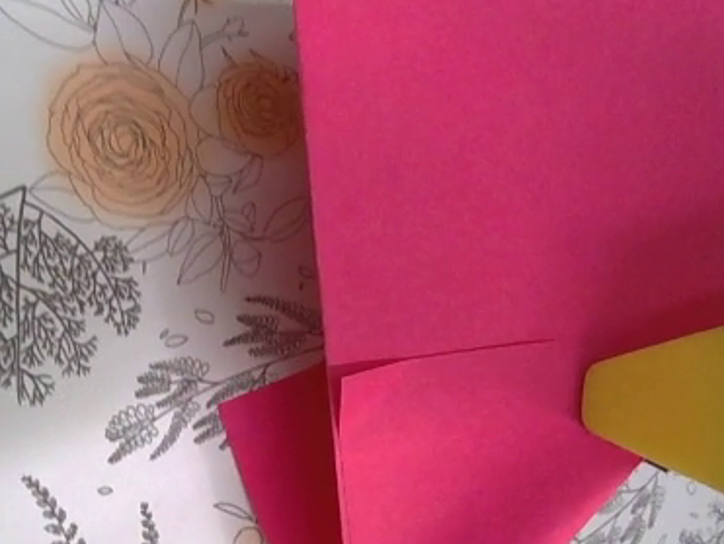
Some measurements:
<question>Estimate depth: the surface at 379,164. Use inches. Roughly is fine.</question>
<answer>7</answer>
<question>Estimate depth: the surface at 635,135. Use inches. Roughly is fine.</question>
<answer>7</answer>
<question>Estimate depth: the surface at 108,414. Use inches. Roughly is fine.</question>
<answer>7</answer>
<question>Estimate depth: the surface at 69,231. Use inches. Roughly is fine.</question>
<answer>7</answer>
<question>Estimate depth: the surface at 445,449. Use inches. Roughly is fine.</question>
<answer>7</answer>
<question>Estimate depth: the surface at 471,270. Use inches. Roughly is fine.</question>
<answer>7</answer>
